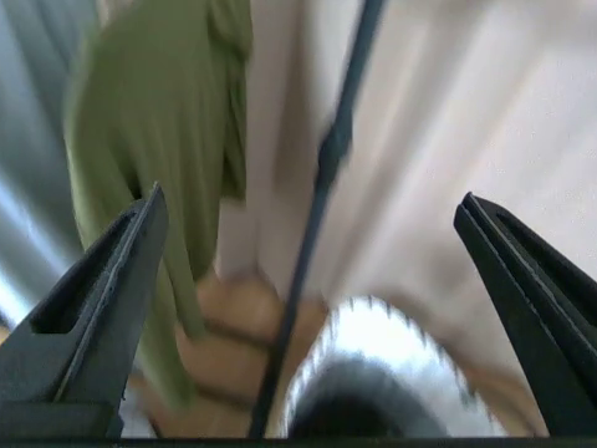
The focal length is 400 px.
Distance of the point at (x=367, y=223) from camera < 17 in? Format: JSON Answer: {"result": false}
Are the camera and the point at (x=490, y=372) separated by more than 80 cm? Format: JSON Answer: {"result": true}
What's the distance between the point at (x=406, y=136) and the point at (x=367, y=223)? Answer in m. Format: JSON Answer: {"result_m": 0.24}
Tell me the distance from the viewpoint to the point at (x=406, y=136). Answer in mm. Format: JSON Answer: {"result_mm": 640}
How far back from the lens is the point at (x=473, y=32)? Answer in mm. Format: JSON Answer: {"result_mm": 492}
